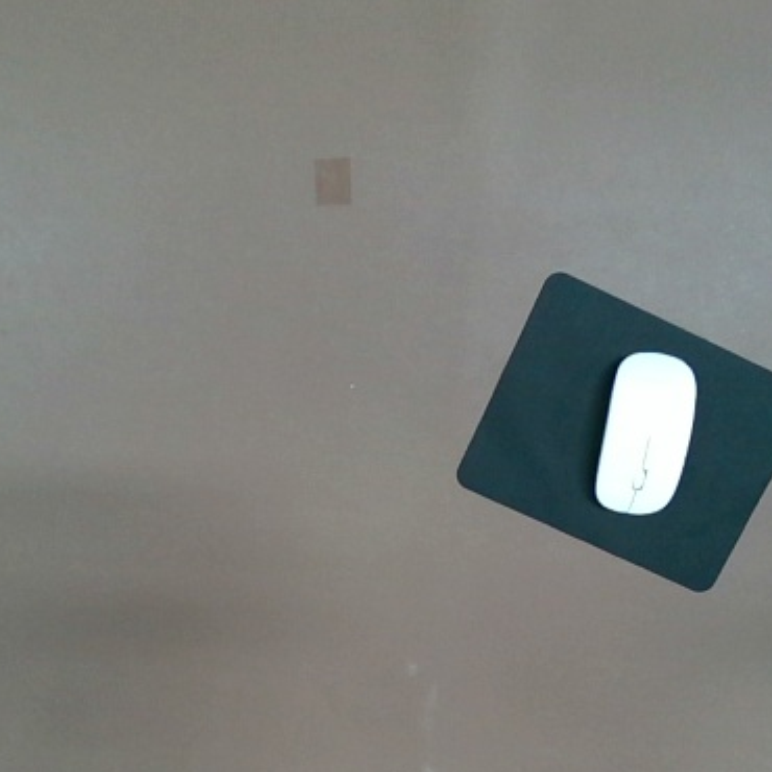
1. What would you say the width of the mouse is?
60mm
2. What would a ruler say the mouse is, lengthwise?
113mm
